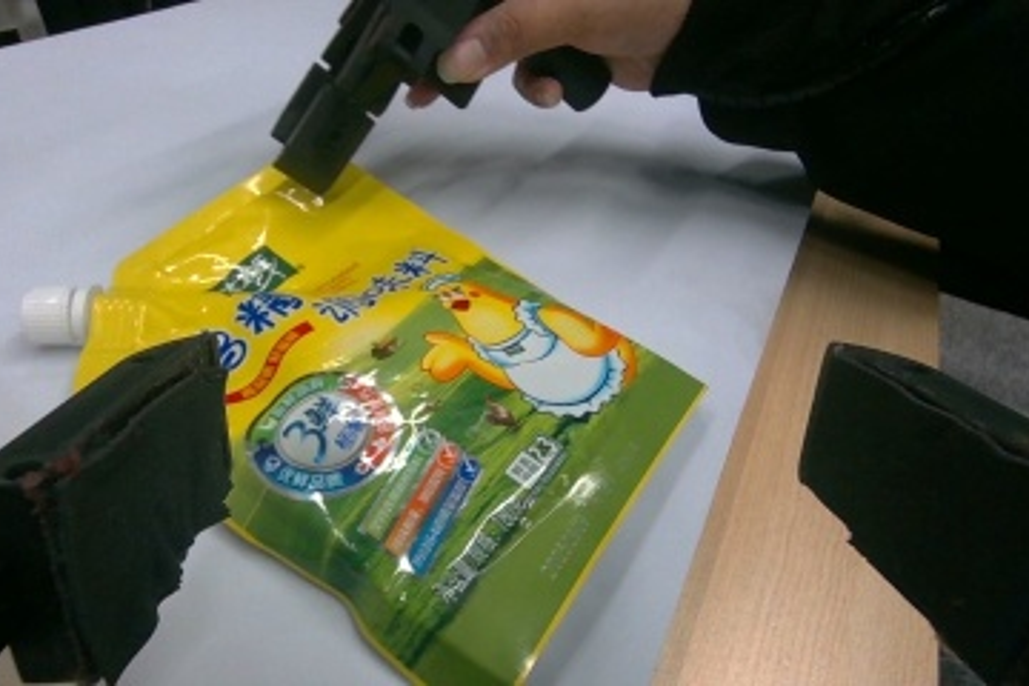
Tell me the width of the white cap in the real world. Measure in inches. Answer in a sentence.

From the image, the width of the white cap is estimated at 0.9 in.

